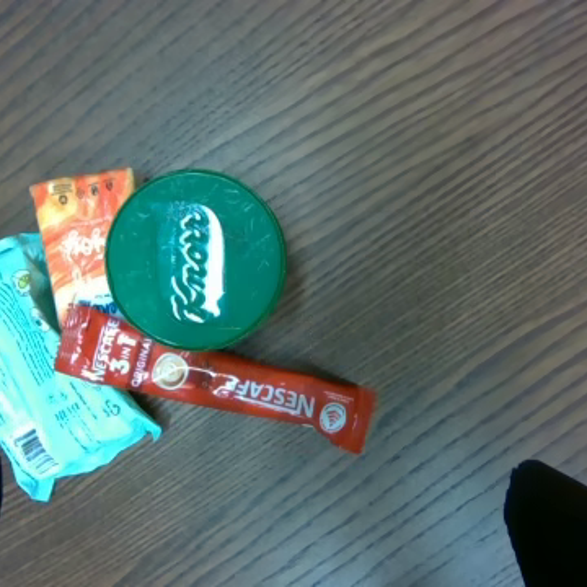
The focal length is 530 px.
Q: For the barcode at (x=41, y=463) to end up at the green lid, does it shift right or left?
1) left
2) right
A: 2) right
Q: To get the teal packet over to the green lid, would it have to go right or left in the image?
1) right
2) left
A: 1) right
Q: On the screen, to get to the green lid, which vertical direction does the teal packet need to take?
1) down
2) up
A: 2) up
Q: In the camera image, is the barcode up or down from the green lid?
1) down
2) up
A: 1) down
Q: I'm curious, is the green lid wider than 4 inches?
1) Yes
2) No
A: 2) No
